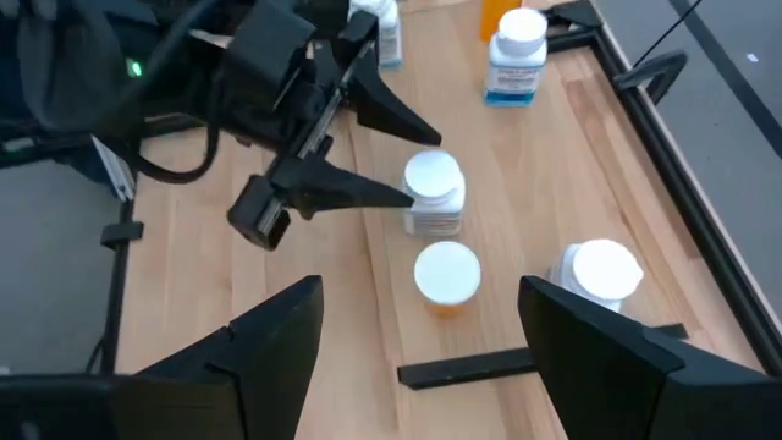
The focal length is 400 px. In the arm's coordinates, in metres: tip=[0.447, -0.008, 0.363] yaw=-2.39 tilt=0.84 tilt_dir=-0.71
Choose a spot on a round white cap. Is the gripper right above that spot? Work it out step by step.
Round white cap: pixel (446, 270)
Where the gripper would land: (436, 371)
Error right in the picture ≈ 0.011 m
Error up in the picture ≈ 0.061 m
Picture right, in the arm's axes = (cos(yaw), sin(yaw)) = (cos(-2.39), sin(-2.39)) = (-0.731, -0.683)
Picture up, in the arm's axes = (-sin(yaw), cos(yaw)) = (0.683, -0.731)
Move = error right × picture right + error up × picture up = 0.011 × (-0.731, -0.683) + 0.061 × (0.683, -0.731) = (0.034, -0.052) m
New position = tip + move = (0.447, -0.008) + (0.034, -0.052) = (0.481, -0.060) m
Distance to move = √(0.034² + (-0.052)²) = 0.062 m
Lined up (within 0.02 m)? 0.062 ≥ 0.02, so no
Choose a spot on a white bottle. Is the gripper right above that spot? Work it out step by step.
White bottle: pixel (517, 47)
Where the gripper would land: (436, 371)
Error right in the picture ≈ 0.083 m
Error up in the picture ≈ 0.251 m
Picture right, in the arm's axes = (cos(yaw), sin(yaw)) = (cos(-2.39), sin(-2.39)) = (-0.731, -0.683)
Picture up, in the arm's axes = (-sin(yaw), cos(yaw)) = (0.683, -0.731)
Move = error right × picture right + error up × picture up = 0.083 × (-0.731, -0.683) + 0.251 × (0.683, -0.731) = (0.111, -0.240) m
New position = tip + move = (0.447, -0.008) + (0.111, -0.240) = (0.558, -0.248) m
Distance to move = √(0.111² + (-0.240)²) = 0.264 m
Lined up (within 0.02 m)? 0.264 ≥ 0.02, so no
